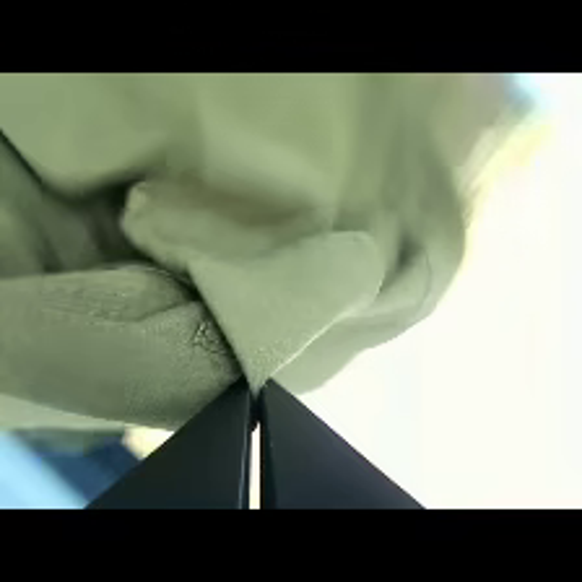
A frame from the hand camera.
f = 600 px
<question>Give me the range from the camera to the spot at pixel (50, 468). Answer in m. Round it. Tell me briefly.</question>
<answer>Roughly 0.43 metres from the viewpoint.</answer>
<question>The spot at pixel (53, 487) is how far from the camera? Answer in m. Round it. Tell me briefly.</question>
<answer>Roughly 0.43 metres.</answer>
